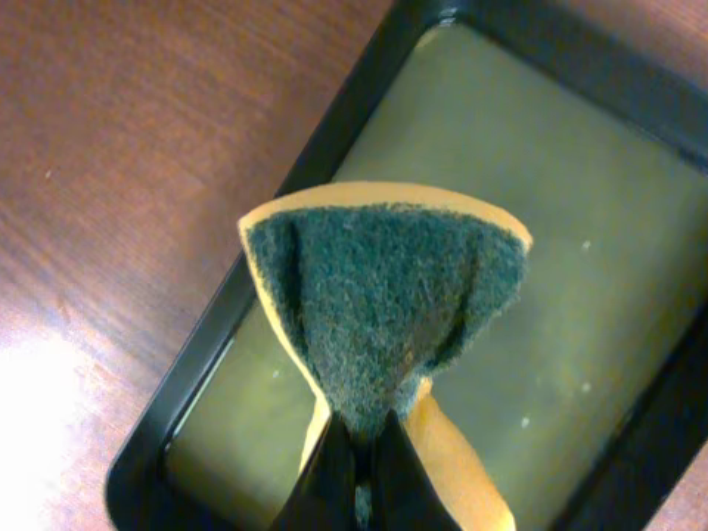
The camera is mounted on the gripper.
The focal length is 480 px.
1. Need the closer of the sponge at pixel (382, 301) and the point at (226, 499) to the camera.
the sponge at pixel (382, 301)
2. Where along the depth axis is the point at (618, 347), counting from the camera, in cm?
21.3 cm
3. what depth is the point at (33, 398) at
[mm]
244 mm
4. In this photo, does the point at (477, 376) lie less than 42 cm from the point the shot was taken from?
yes
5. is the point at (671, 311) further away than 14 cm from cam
yes
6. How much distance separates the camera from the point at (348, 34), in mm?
225 mm
